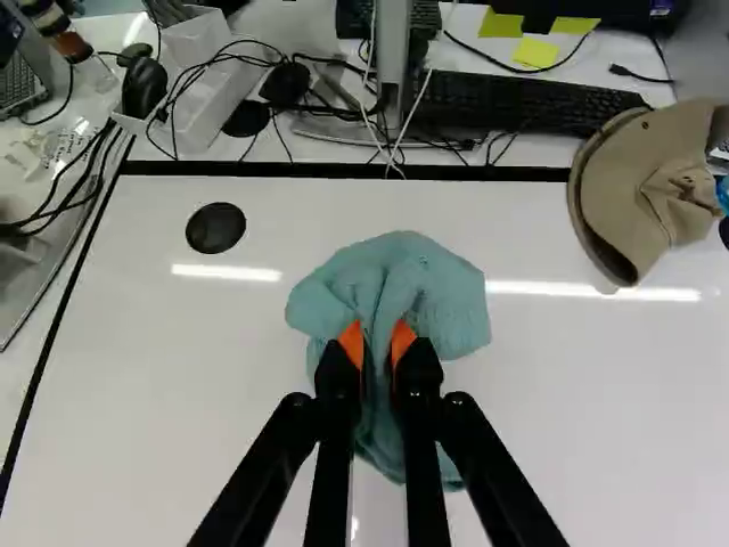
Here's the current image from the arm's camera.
When you look at this picture and think about how far things are from the camera, which would you say is nearer, pixel (244, 359) or pixel (302, 138)? Tell me briefly. Answer: Depth-wise, of pixel (244, 359) and pixel (302, 138), the nearer is pixel (244, 359).
How far away does pixel (674, 141) sit from the point where this was shot? Tell me briefly. Answer: Looking through the camera, pixel (674, 141) is about 16.3 inches away.
Estimate the camera's range to pixel (238, 178). Tell me briefly. Answer: The estimated depth of pixel (238, 178) from the camera is 17.2 inches.
In this image, which is closer: pixel (447, 180) or pixel (632, 58)? Tell me briefly. Answer: Between pixel (632, 58) and pixel (447, 180), the nearer to the camera turns out to be pixel (447, 180).
What depth does the camera see pixel (220, 203) at? Tell me briefly. Answer: From the viewpoint of this photo, pixel (220, 203) is 16.5 inches away.
how far between pixel (238, 178) and pixel (674, 141)
Tell me briefly. Answer: Pixel (238, 178) and pixel (674, 141) sit about 27.5 inches from each other.
